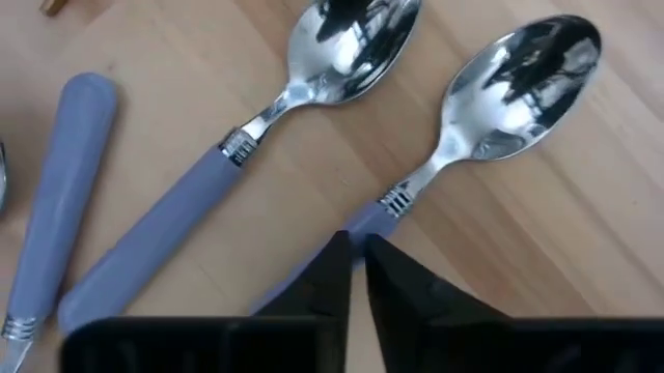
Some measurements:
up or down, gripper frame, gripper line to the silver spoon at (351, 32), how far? 2.5 inches up.
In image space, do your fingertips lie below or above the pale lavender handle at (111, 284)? Above.
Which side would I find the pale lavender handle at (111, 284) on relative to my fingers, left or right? Left.
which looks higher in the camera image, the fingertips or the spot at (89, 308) The fingertips.
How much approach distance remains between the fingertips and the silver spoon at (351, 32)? 0.7 inches.
